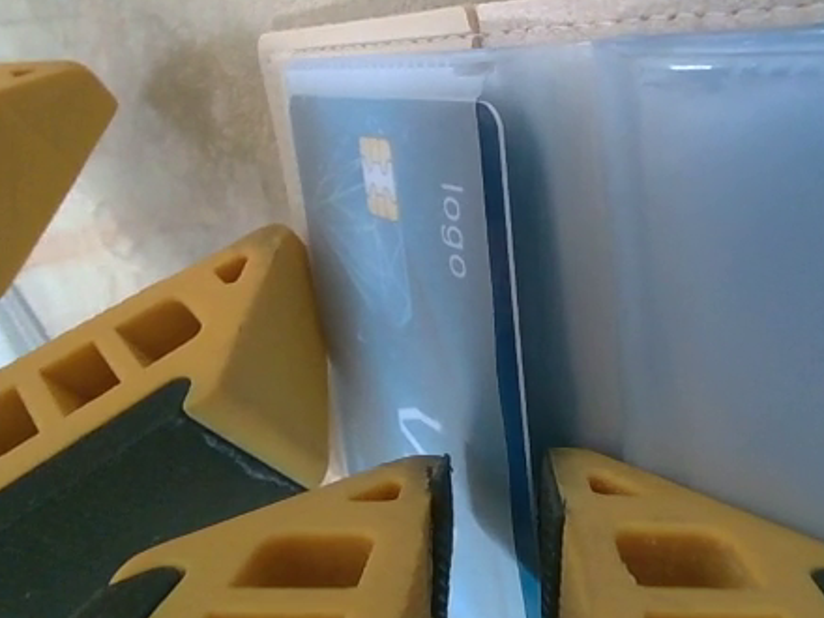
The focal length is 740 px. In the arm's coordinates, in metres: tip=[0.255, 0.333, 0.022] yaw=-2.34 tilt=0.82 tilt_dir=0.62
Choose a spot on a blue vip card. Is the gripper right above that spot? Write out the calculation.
Blue vip card: at (403, 175)
Going straight down, the gripper lands at: (512, 474)
Error right in the picture ≈ -0.020 m
Error up in the picture ≈ 0.036 m
Picture right, in the arm's axes = (cos(yaw), sin(yaw)) = (cos(-2.34), sin(-2.34)) = (-0.696, -0.718)
Picture up, in the arm's axes = (-sin(yaw), cos(yaw)) = (0.718, -0.696)
Move = error right × picture right + error up × picture up = -0.020 × (-0.696, -0.718) + 0.036 × (0.718, -0.696) = (0.040, -0.011) m
Goal = tip + move = (0.255, 0.333) + (0.040, -0.011) = (0.295, 0.322) m
Length of the move = √(0.040² + (-0.011)²) = 0.041 m
Lined up (within 0.02 m)? 0.041 ≥ 0.02, so no
